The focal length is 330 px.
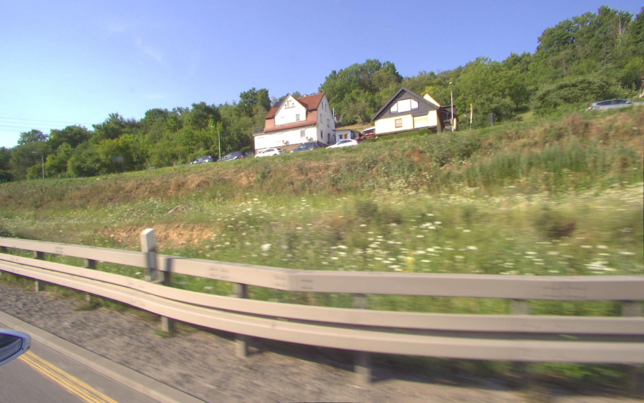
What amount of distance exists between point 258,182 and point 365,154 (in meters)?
9.82

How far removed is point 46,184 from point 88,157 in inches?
804

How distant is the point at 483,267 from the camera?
6.12 meters

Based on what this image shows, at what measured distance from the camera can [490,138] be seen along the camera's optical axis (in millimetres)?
21539

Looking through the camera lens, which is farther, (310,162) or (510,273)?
(310,162)

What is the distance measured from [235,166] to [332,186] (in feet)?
52.7

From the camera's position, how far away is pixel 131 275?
8.56 metres

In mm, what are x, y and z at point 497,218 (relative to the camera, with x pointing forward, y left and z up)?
(7925, -4220, -258)

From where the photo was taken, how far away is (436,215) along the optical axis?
26.4 feet

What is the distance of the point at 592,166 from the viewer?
1545 cm

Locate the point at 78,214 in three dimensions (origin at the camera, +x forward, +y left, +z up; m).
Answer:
(32.82, 24.33, -0.65)

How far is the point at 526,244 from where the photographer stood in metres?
5.94

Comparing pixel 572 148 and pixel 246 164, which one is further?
pixel 246 164

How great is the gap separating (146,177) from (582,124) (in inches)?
1651

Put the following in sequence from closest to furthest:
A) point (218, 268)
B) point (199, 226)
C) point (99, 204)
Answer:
point (218, 268) → point (199, 226) → point (99, 204)

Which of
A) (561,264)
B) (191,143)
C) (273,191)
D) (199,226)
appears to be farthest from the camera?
(191,143)

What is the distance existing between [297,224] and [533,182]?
12.3m

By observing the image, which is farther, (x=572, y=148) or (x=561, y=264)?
(x=572, y=148)

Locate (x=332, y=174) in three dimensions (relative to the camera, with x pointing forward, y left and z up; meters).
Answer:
(25.43, -0.75, 2.49)

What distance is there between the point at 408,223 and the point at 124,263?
20.7 feet

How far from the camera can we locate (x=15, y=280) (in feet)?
22.0

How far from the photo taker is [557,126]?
20.0m

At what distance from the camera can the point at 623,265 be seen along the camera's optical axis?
542 cm
